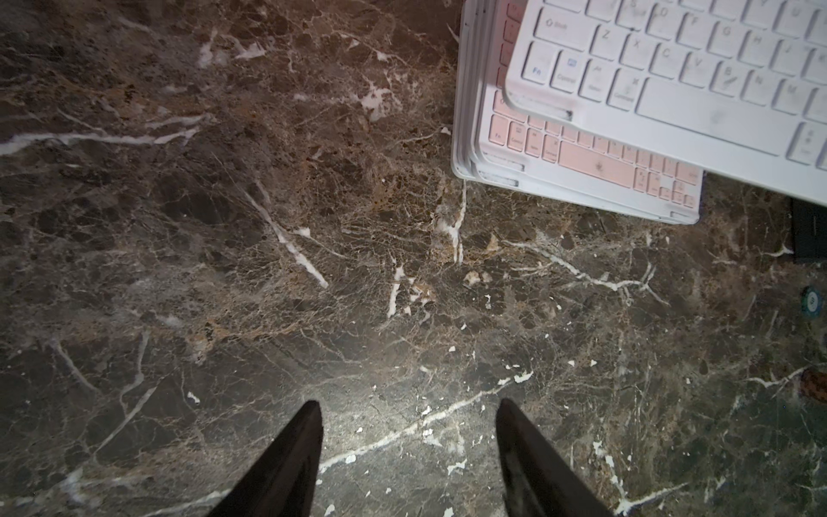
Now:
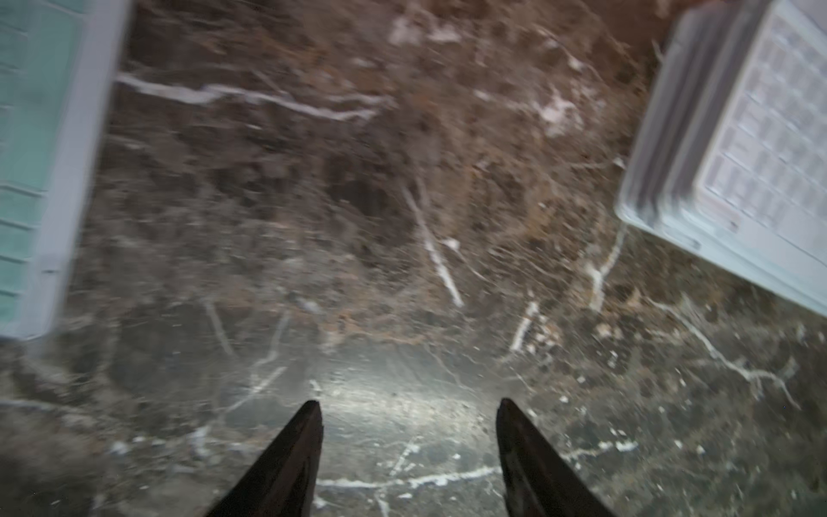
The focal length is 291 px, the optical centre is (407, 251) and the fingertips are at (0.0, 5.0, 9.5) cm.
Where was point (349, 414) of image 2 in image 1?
[237, 417]
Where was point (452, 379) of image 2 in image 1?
[336, 357]
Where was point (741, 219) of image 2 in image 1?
[528, 160]
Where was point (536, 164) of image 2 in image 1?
[369, 146]
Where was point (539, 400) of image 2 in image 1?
[428, 355]
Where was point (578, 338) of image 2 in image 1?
[450, 290]
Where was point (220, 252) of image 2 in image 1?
[59, 291]
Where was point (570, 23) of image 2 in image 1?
[368, 24]
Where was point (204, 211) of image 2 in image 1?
[33, 255]
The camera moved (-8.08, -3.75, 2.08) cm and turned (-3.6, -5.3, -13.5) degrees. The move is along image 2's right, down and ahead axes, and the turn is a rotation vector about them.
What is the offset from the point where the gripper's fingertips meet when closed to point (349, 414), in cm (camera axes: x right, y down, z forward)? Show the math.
Same point in image 1: (237, 417)
Lens distortion: small
Corrected for the turn = (237, 417) rotated by (3.6, 5.3, 13.5) degrees = (247, 349)
Shift in x = 247 − 349 = -102 px
Pixels from centre = 247 − 407 = -160 px
Depth = (focal length × move right − pixels from centre × move ahead) ÷ shift = (291 × (-8.08) − (-160) × 2.08) ÷ (-102) = (-2351.28 − (-332.8)) ÷ (-102) = -2018.48 ÷ (-102) = 19.8 cm
Right of the camera ≈ -3.9 cm
Down from the camera ≈ 10.4 cm
Offset = (right, down, depth) − fingertips = (-3.9, 10.4, 19.8) − (0.0, 5.0, 9.5) = (-3.9, 5.4, 10.3) cm
Would closing now pinch that exact spot? no
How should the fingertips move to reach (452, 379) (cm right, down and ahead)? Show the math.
Same point in image 1: (336, 357)
Lens distortion: small
Corrected for the turn = (336, 357) rotated by (3.6, 5.3, 13.5) degrees = (345, 319)
Shift in x = 345 − 452 = -107 px
Pixels from centre = 345 − 407 = -62 px
Depth = (focal length × move right − pixels from centre × move ahead) ÷ shift = (291 × (-8.08) − (-62) × 2.08) ÷ (-107) = (-2351.28 − (-128.96)) ÷ (-107) = -2222.32 ÷ (-107) = 20.8 cm
Right of the camera ≈ 3.2 cm
Down from the camera ≈ 8.5 cm
Offset = (right, down, depth) − fingertips = (3.2, 8.5, 20.8) − (0.0, 5.0, 9.5) = (3.2, 3.5, 11.3) cm
Would closing now pinch that exact spot? no
